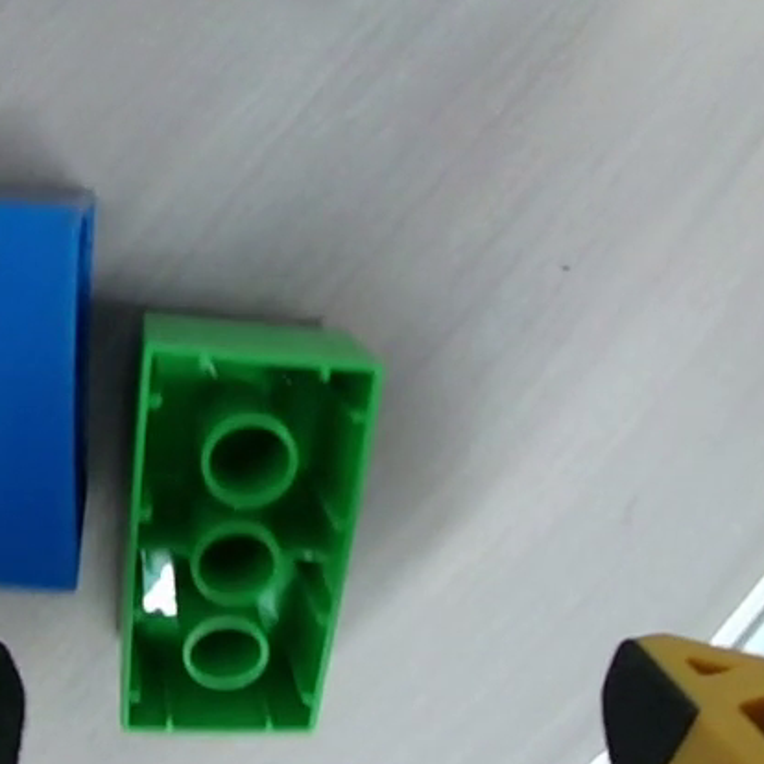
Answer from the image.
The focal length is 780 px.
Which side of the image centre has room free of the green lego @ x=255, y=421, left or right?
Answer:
right
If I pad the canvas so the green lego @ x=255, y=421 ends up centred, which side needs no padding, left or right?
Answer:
right
